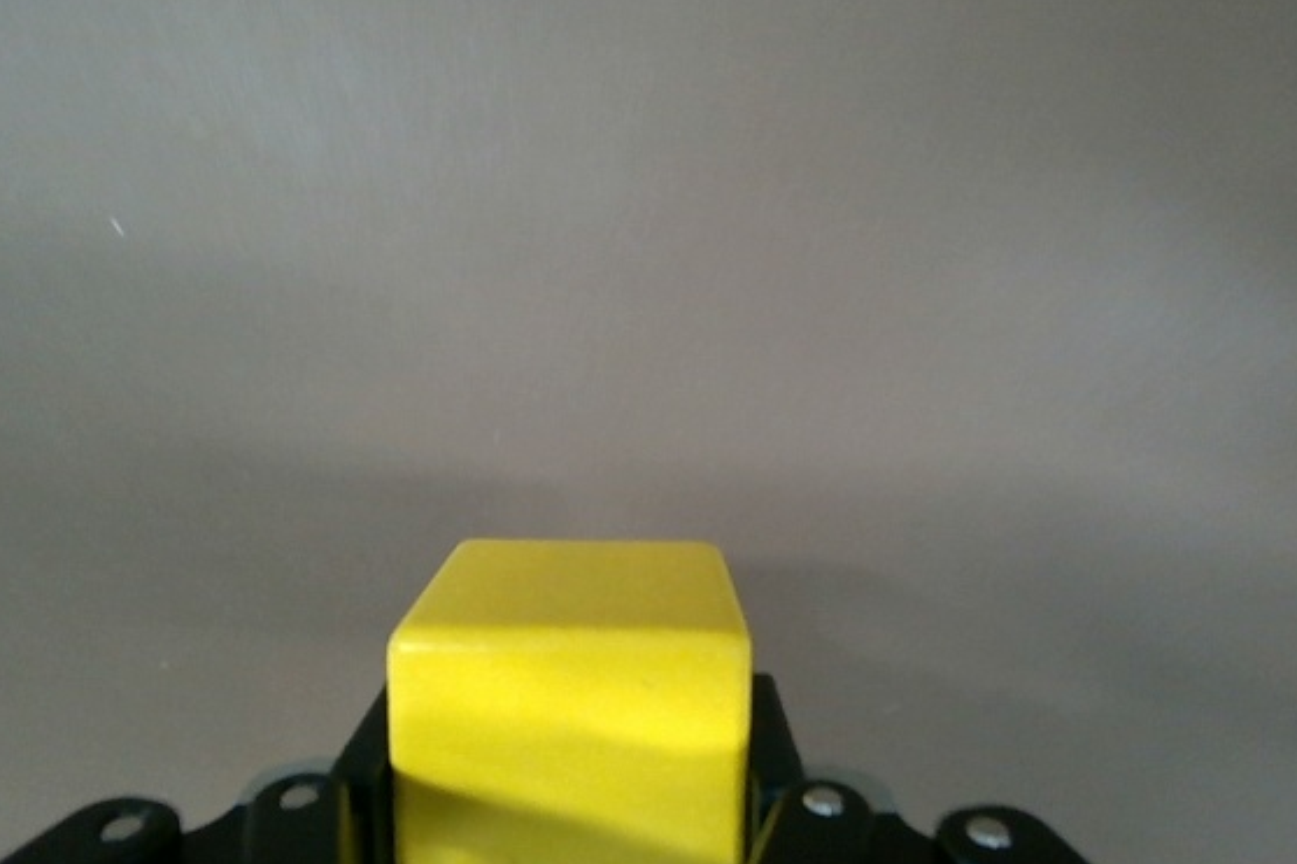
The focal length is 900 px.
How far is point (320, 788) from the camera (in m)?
0.118
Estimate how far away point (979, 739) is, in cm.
24.0
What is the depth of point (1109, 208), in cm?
22.3
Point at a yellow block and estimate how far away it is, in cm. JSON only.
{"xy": [573, 676], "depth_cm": 12.7}
